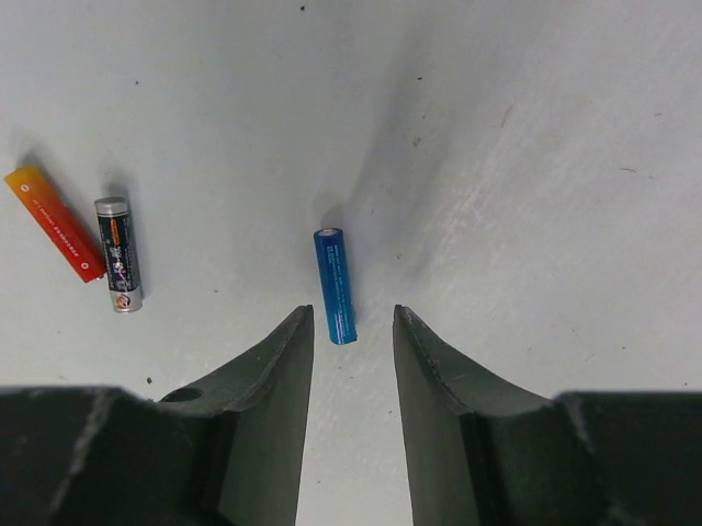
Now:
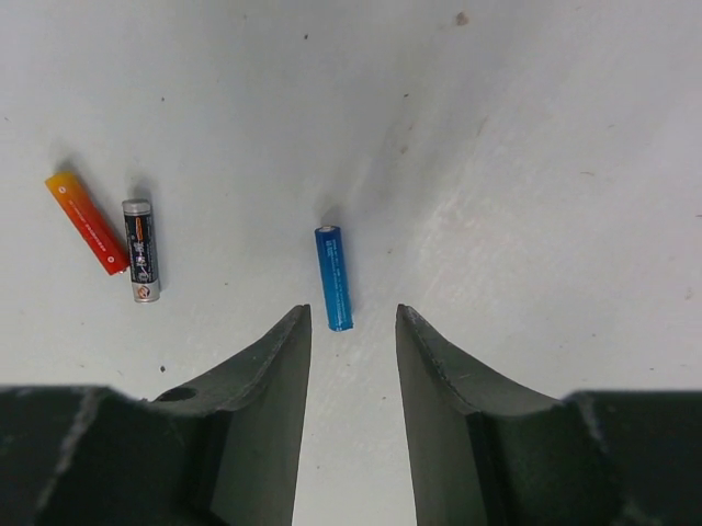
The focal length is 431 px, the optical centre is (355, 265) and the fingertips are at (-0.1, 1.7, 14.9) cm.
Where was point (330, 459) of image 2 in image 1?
[332, 474]
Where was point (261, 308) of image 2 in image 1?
[255, 318]
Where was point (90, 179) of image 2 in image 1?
[58, 175]
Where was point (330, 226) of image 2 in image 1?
[331, 229]
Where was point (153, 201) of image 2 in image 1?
[130, 200]
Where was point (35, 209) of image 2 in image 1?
out of view
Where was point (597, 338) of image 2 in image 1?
[627, 350]
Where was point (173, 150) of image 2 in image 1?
[152, 142]
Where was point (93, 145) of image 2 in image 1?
[60, 136]
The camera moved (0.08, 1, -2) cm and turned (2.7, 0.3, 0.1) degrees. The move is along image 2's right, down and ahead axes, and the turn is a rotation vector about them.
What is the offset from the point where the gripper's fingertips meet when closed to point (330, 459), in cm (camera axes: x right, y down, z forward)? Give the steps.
Same point in image 1: (332, 474)
Lens distortion: small
Corrected for the turn = (332, 474) rotated by (-2.7, -0.3, -0.1) degrees = (330, 500)
Parallax in y = 500 - 459 = 41 px
Pixels from centre = 500 - 265 = 235 px
Depth = (focal length * move down - pixels from centre * move ahead) / parallax = (431 * 1 - 235 * (-2)) / 41 = (431 - (-470)) / 41 = 901 / 41 = 22.0 cm
Right of the camera = (x - centre x) * depth / focal length = (330 - 355) * 22.0 / 431 = -1.3 cm
Down from the camera = (y - centre y) * depth / focal length = (459 - 265) * 22.0 / 431 = 9.9 cm
Offset = (right, down, depth) - fingertips = (-1.3, 9.9, 22.0) - (-0.1, 1.7, 14.9) = (-1.2, 8.2, 7.1) cm
Is that point where the fingertips would close? no
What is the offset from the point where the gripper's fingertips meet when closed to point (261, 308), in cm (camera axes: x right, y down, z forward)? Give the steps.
Same point in image 1: (255, 318)
Lens distortion: small
Corrected for the turn = (255, 318) rotated by (-2.7, -0.3, -0.1) degrees = (252, 339)
Parallax in y = 339 - 308 = 31 px
Pixels from centre = 339 - 265 = 74 px
Depth = (focal length * move down - pixels from centre * move ahead) / parallax = (431 * 1 - 74 * (-2)) / 31 = (431 - (-148)) / 31 = 579 / 31 = 18.7 cm
Right of the camera = (x - centre x) * depth / focal length = (261 - 355) * 18.7 / 431 = -4.1 cm
Down from the camera = (y - centre y) * depth / focal length = (308 - 265) * 18.7 / 431 = 1.9 cm
Offset = (right, down, depth) - fingertips = (-4.1, 1.9, 18.7) - (-0.1, 1.7, 14.9) = (-4.0, 0.2, 3.8) cm
Is that point where the fingertips would close? no
